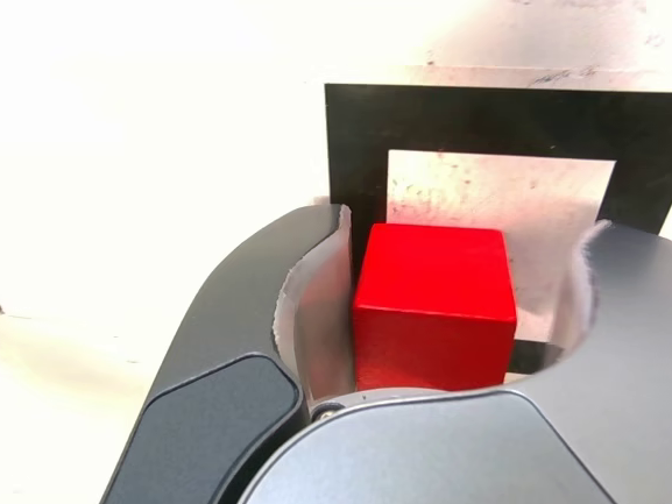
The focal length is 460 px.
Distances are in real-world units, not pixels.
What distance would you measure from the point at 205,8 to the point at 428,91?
62mm

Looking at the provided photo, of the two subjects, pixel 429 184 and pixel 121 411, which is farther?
pixel 121 411

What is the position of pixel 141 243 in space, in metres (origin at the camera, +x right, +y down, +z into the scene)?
(-0.073, -0.003, 0.171)

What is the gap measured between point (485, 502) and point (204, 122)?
0.124 m

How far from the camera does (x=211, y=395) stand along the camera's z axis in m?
0.069

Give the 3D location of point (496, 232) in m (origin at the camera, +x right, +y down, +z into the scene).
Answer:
(0.048, -0.006, 0.136)

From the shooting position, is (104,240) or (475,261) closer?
(475,261)

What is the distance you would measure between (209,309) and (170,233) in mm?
90

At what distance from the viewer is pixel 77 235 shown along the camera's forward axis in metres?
0.176

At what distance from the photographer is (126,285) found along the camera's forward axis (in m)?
0.187

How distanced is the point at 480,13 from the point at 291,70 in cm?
5.0

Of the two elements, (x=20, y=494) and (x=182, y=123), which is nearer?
(x=182, y=123)

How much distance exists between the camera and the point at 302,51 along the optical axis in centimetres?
12.0

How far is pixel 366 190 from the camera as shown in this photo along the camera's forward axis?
140 mm

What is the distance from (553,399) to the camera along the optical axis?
5.9cm

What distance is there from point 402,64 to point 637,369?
0.290ft

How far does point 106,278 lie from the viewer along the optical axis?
0.186 m

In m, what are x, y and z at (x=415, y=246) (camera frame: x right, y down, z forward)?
(0.023, -0.002, 0.133)

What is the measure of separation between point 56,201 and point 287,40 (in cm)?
10.9

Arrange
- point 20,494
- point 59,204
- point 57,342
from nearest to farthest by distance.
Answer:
1. point 59,204
2. point 57,342
3. point 20,494

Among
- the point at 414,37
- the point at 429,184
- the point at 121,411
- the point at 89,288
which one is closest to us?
the point at 414,37

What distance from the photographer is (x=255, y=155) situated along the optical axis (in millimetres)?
140

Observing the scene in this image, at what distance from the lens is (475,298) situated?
0.373ft
